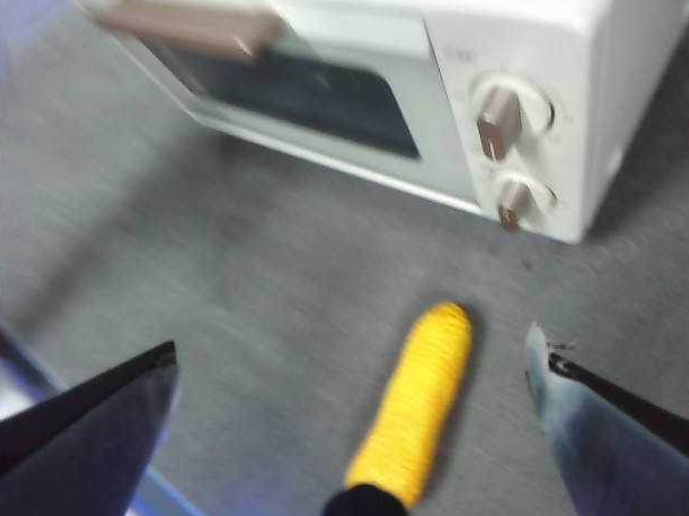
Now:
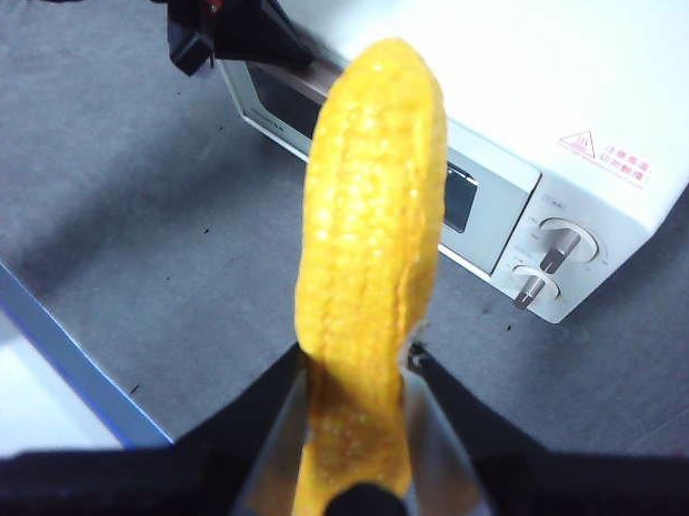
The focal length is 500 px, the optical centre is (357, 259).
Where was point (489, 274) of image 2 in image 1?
[476, 203]
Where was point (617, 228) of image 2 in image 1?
[547, 51]
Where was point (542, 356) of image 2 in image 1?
[578, 291]
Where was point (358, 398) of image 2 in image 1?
moved
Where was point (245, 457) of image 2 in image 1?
on the gripper
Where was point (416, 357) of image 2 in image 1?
on the gripper
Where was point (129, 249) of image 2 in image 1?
[109, 283]
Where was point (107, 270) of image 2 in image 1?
[91, 309]
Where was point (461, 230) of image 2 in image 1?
[416, 155]
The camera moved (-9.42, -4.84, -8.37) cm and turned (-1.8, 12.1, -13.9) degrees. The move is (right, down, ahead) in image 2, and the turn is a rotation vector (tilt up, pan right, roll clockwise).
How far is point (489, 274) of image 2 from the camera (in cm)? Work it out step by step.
Same point in image 1: (476, 203)
Lens distortion: small
Corrected for the turn = (476, 203) rotated by (1.8, -12.1, 13.9) degrees = (381, 206)
Parallax in x = 381 - 489 = -108 px
Pixels from centre = 381 - 357 = 24 px
Depth = (focal length * move right - pixels from centre * move ahead) / parallax = (500 * (-9.42) - 24 * (-8.37)) / (-108) = (-4710 - (-200.88)) / (-108) = -4509.12 / (-108) = 41.8 cm
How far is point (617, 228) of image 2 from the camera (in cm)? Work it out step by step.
Same point in image 1: (547, 51)
Lens distortion: small
Corrected for the turn = (547, 51) rotated by (1.8, -12.1, 13.9) degrees = (479, 83)
Parallax in y = 83 - 228 = -145 px
Pixels from centre = 83 - 259 = -176 px
Depth = (focal length * move down - pixels from centre * move ahead) / parallax = (500 * (-4.84) - (-176) * (-8.37)) / (-145) = (-2420 - 1473.12) / (-145) = -3893.12 / (-145) = 26.8 cm
